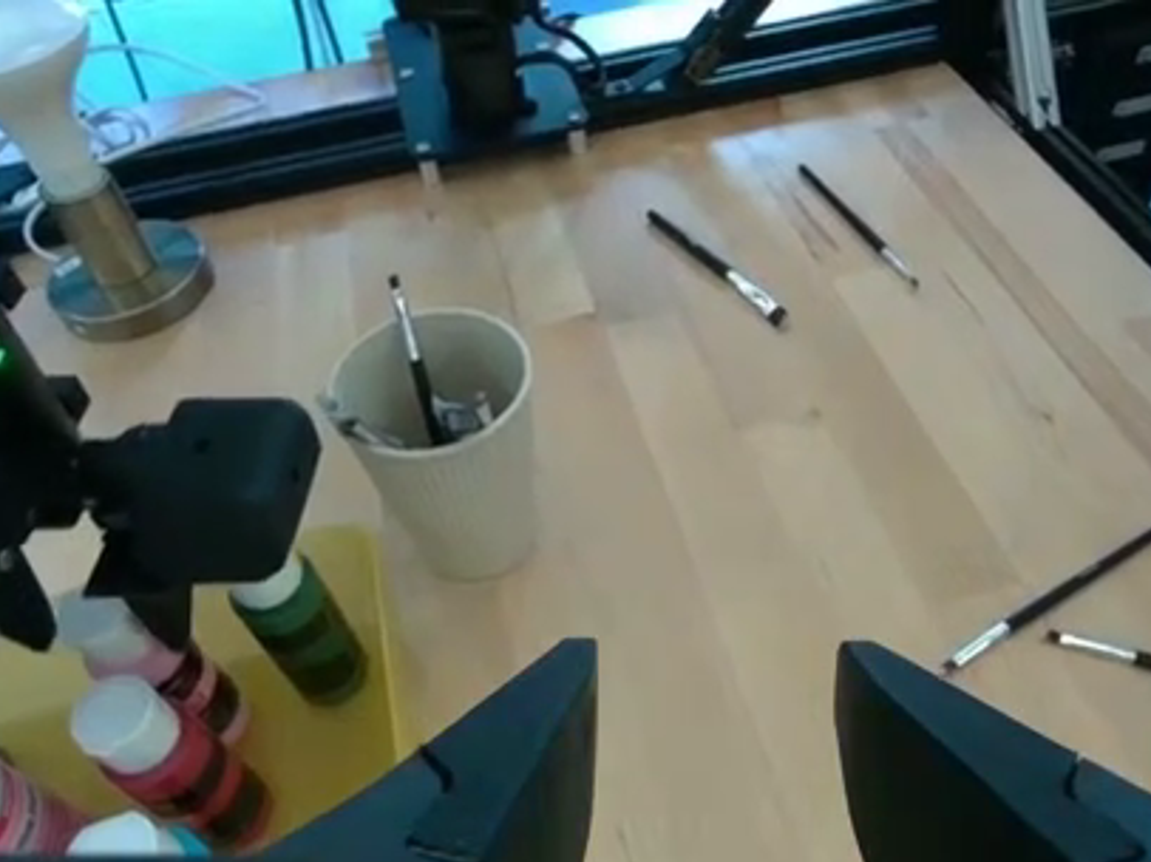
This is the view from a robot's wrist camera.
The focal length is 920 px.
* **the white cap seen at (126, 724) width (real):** 0.033 metres
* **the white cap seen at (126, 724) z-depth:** 0.297 metres
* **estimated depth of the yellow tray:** 0.392 metres
